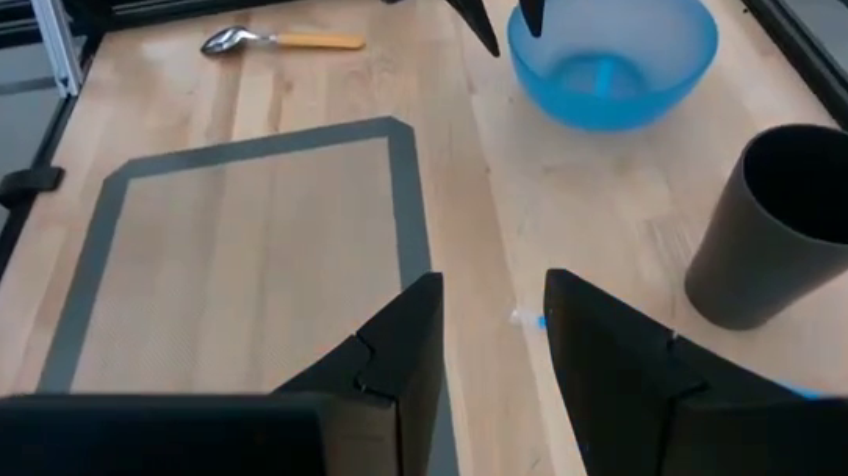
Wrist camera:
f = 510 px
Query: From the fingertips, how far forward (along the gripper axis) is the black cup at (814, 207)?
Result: 179 millimetres.
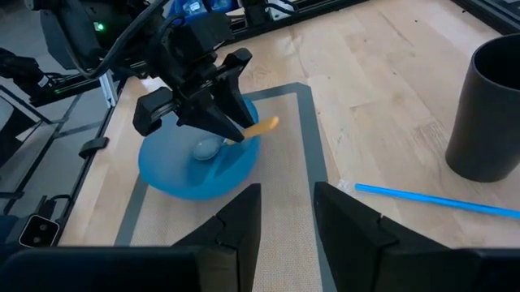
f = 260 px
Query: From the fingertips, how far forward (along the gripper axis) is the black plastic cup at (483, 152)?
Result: 132 millimetres.
